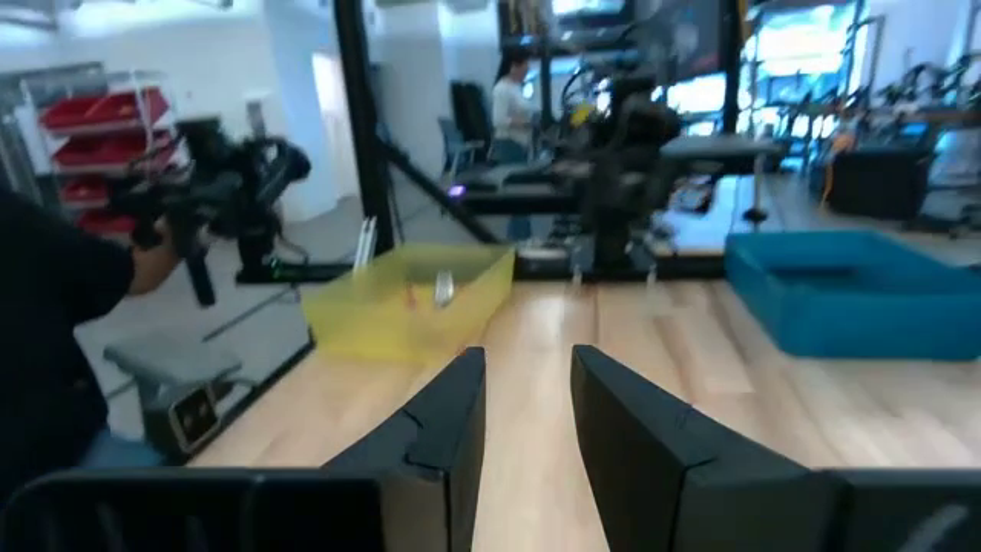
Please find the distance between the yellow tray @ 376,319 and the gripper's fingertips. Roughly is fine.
~45cm.
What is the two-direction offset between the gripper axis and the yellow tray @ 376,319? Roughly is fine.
13cm left, then 17cm down.
